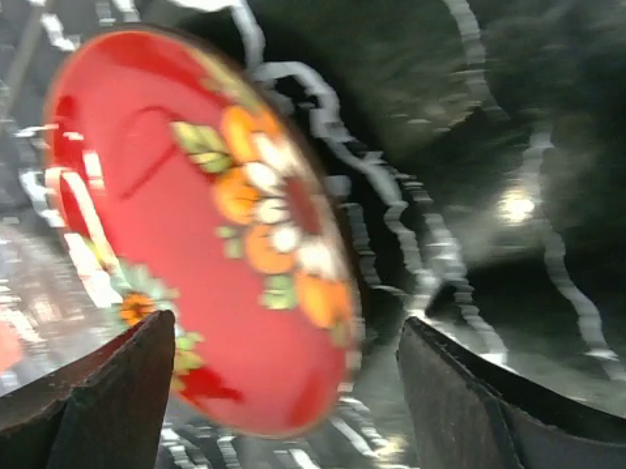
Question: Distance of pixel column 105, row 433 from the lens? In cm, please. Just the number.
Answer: 9.1

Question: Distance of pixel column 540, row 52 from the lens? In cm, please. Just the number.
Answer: 11.1

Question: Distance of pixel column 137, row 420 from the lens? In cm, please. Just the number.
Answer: 10.9

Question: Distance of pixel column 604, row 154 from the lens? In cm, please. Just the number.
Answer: 11.1

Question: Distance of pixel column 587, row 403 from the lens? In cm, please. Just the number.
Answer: 13.4

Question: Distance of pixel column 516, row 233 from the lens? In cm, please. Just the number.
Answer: 12.8

